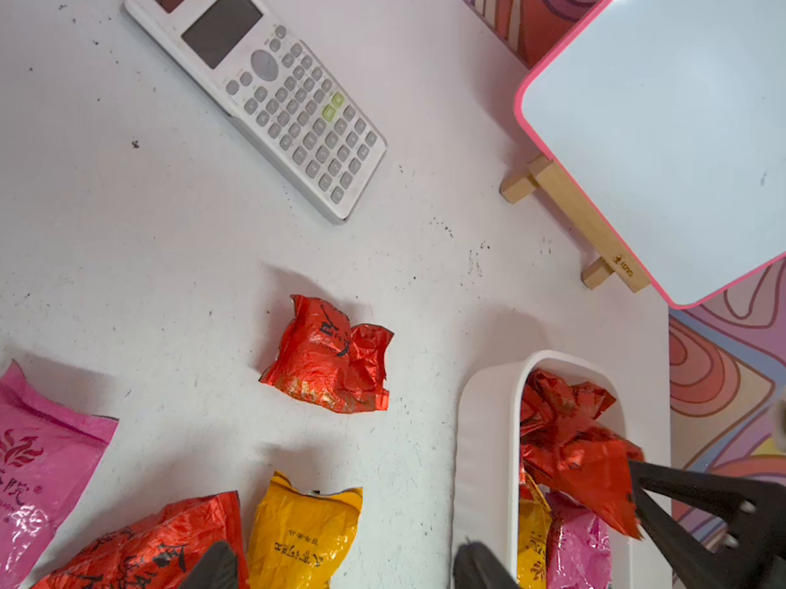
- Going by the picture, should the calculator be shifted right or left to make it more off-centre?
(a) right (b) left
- b
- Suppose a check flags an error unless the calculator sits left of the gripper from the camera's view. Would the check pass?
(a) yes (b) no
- a
